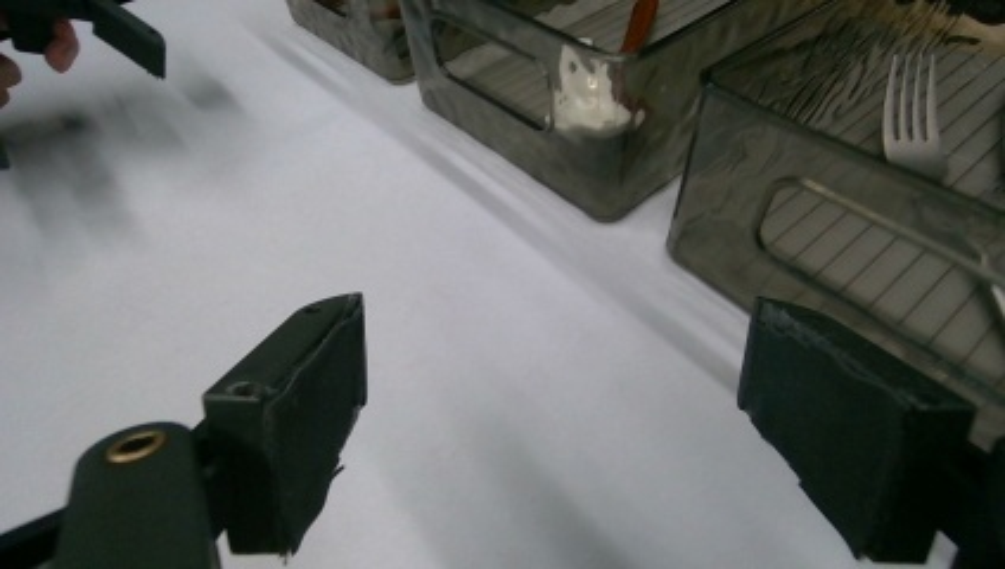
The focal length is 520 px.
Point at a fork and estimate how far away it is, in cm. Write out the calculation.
Pixel: (911, 141)
Edge pixels: (883, 121), (935, 115)
Size in the image = √((935 − 883)² + (121 − 115)²) = 52 px
Physical size ≈ 2.5 cm
Distance = focal length × physical size / size in the image = 520 × 2.5 / 52 = 25.0 cm
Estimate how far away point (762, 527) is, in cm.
14.7
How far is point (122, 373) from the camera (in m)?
0.201
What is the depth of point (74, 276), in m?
0.239
